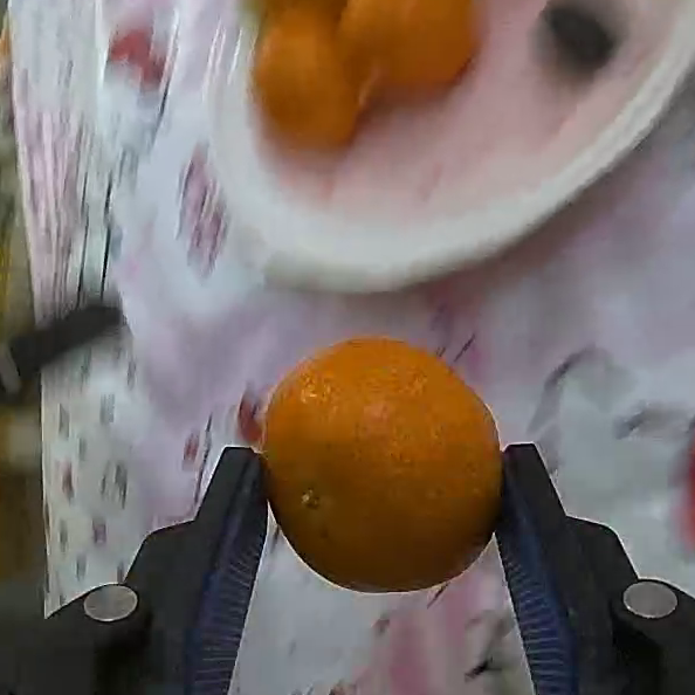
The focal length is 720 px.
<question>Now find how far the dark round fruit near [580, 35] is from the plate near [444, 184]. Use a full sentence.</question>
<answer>Going straight from the plate near [444, 184] to the dark round fruit near [580, 35] covers 6 cm.</answer>
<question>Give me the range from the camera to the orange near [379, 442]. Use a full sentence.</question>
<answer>The orange near [379, 442] sits 11 cm from the camera.</answer>
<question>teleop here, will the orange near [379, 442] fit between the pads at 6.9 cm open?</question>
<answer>Yes</answer>
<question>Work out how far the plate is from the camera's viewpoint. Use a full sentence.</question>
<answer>The camera is separated from the plate by 21 cm.</answer>
